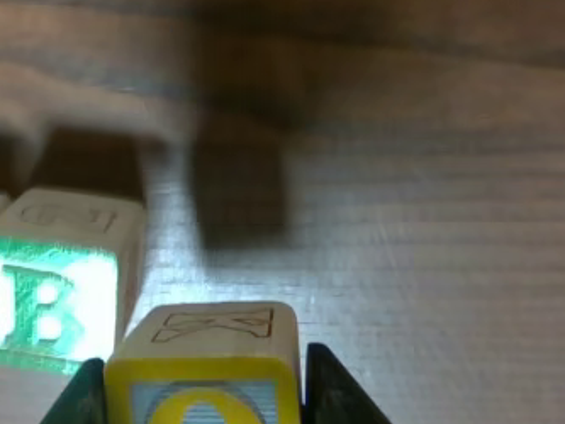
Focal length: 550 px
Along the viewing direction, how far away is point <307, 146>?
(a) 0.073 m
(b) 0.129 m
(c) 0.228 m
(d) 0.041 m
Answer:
b
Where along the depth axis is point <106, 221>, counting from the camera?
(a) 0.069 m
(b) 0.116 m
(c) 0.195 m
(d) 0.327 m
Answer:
b
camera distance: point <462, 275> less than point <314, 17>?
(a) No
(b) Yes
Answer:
a
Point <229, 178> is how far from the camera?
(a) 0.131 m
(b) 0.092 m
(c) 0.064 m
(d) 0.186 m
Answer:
a
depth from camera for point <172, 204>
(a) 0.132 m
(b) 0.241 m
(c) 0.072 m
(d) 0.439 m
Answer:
a
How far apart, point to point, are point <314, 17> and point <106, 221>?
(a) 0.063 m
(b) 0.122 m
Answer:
a
